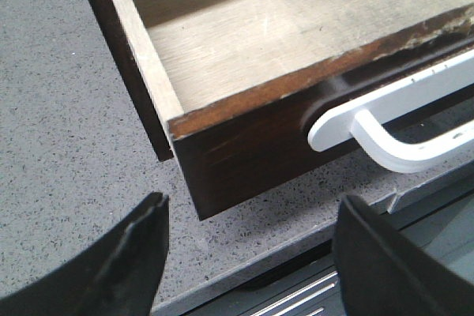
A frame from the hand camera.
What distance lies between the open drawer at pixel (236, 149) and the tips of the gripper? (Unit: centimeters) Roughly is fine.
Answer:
It's 4 centimeters.
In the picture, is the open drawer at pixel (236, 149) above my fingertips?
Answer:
Yes.
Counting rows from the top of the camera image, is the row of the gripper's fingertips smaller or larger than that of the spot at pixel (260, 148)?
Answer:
The row number is larger for the gripper's fingertips.
